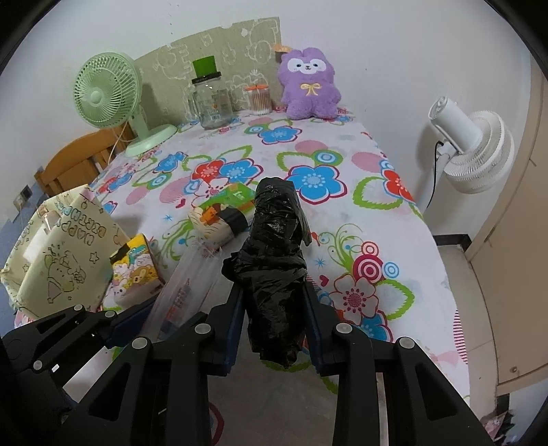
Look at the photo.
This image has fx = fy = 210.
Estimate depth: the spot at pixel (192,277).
approx. 0.129 meters
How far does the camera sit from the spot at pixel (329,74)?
approx. 0.376 meters
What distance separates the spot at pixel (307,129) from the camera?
approx. 0.375 meters
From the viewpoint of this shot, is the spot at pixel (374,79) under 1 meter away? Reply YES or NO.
YES
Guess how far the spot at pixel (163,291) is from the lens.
approx. 0.119 meters
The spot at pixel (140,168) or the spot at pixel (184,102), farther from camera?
the spot at pixel (184,102)
